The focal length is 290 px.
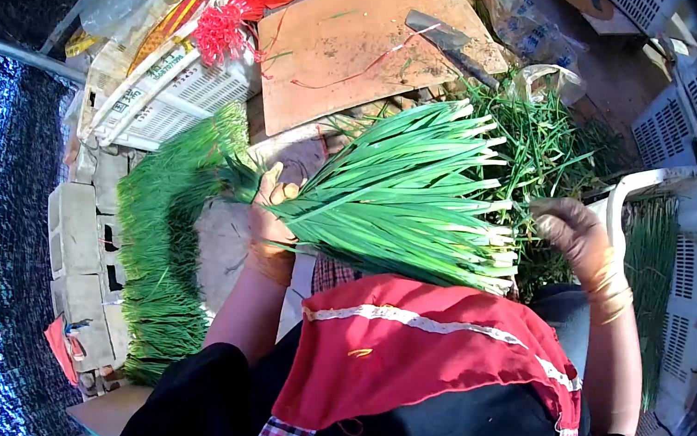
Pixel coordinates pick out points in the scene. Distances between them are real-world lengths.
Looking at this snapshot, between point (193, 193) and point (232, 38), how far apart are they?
0.56 m

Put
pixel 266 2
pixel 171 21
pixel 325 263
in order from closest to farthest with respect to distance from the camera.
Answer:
pixel 325 263, pixel 266 2, pixel 171 21

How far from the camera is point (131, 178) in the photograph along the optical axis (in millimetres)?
992

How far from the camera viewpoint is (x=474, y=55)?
47.6 cm

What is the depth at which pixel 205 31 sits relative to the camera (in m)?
0.49

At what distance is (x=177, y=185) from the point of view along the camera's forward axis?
0.90 m

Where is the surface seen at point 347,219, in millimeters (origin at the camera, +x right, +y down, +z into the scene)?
(-1, 2, 323)

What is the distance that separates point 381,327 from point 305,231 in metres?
0.20

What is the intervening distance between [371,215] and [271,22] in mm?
688

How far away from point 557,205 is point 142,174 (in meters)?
1.33

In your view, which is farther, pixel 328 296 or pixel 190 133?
pixel 190 133

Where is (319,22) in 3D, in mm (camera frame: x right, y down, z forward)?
(-61, -497, 596)

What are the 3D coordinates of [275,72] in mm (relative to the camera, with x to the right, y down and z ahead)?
(-172, -361, 622)

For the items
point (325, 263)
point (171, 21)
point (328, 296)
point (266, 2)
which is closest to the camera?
point (328, 296)

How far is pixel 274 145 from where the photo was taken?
2.909 feet

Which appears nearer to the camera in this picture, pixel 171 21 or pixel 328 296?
pixel 328 296

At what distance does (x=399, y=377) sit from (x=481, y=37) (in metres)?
0.64

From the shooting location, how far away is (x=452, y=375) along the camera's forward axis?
12.5cm

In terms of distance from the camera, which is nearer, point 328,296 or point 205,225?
point 328,296

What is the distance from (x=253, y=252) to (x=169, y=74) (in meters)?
0.65

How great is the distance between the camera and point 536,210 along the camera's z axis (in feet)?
0.94

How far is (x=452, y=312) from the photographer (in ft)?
0.62

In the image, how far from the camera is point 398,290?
206 millimetres
